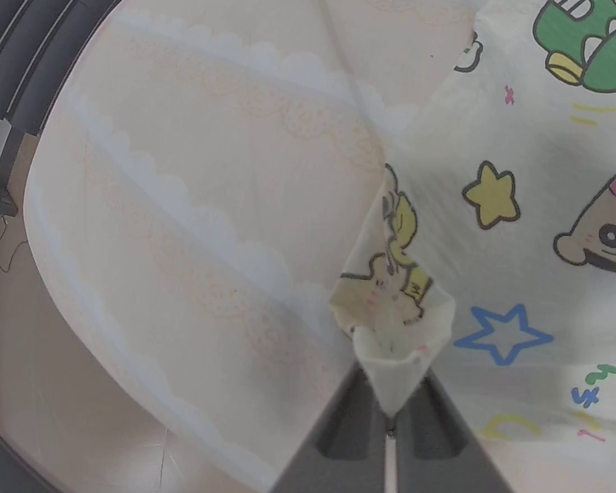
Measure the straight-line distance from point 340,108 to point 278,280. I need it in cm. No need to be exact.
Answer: 7 centimetres
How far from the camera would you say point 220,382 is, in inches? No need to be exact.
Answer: 5 inches
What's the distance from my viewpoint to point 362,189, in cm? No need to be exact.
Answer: 10 centimetres
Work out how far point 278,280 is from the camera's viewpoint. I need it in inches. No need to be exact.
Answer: 4 inches
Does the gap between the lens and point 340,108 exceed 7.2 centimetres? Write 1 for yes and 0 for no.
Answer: 1
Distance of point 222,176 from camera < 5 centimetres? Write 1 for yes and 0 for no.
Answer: 0
